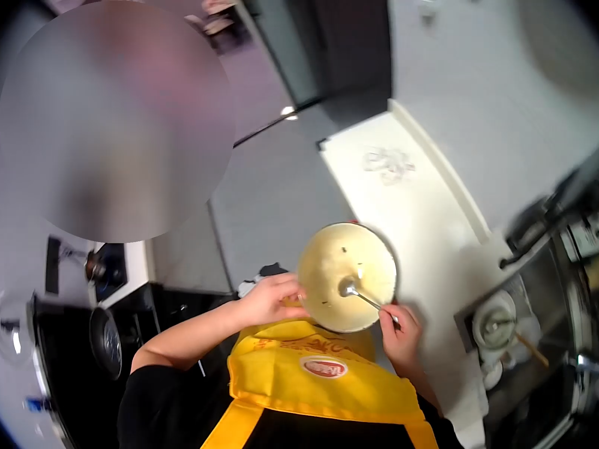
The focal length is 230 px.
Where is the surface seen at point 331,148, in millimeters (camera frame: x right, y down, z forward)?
(91, -218, 627)

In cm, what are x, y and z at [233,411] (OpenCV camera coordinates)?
(-6.1, 17.2, 15.4)

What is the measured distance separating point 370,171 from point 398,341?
1.353ft

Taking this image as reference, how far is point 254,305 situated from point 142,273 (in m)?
0.776

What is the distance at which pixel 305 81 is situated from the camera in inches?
60.42

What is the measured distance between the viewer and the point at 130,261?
86.7cm

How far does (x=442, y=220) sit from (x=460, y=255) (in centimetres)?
9.8

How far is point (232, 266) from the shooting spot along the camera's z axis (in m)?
1.581

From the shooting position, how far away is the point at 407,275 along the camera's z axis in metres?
0.481

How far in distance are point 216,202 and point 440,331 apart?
1.664 m

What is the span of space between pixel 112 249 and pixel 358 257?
3.633 feet

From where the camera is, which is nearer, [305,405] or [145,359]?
[305,405]

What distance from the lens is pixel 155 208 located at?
3.398 feet

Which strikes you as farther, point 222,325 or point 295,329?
point 295,329

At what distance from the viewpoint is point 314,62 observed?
4.120 ft

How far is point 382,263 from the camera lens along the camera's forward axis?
44.7 centimetres

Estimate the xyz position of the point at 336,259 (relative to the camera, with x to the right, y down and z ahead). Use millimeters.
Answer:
(81, 76, 497)

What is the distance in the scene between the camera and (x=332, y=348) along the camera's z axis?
1.142 feet

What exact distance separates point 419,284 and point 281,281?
1.069ft

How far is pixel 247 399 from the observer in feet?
0.580

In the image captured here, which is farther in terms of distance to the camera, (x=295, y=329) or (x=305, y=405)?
(x=295, y=329)
